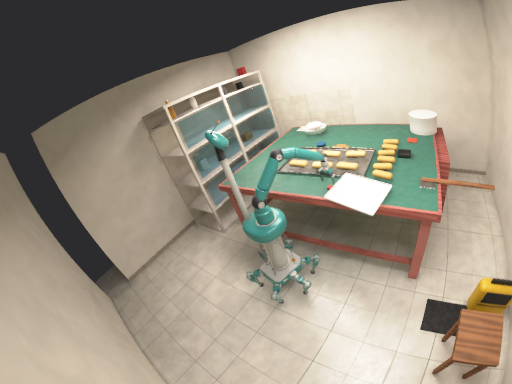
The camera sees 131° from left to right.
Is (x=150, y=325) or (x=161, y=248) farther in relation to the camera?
(x=161, y=248)

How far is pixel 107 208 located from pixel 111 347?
6.283 feet

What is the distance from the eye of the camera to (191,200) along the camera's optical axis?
357.3 cm

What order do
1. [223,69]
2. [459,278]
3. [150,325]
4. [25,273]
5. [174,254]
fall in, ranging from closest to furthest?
1. [25,273]
2. [459,278]
3. [150,325]
4. [174,254]
5. [223,69]

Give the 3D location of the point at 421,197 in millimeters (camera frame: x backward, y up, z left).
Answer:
(-1355, -41, -1237)

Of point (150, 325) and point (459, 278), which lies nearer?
point (459, 278)

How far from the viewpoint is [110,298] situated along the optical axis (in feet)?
8.697

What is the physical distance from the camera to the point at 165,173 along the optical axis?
325.3 centimetres

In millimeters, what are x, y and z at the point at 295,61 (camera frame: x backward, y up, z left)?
(-3221, 2151, -651)

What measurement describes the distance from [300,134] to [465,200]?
261.7 cm

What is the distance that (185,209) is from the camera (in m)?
3.595

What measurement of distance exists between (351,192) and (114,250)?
3.091 meters

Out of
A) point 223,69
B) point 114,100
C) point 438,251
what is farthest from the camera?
point 223,69

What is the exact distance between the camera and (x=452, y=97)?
202.0 cm

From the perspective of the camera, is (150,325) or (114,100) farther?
(114,100)

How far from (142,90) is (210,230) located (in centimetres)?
239.3

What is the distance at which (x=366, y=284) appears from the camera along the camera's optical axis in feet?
5.971

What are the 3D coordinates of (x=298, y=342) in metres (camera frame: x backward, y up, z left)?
(-1.580, -1.278, -0.361)

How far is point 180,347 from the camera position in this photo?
179.9cm

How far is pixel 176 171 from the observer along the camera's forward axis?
10.852 ft

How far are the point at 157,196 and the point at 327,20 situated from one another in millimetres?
3689

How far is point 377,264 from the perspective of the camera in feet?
6.401

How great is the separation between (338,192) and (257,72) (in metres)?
2.695
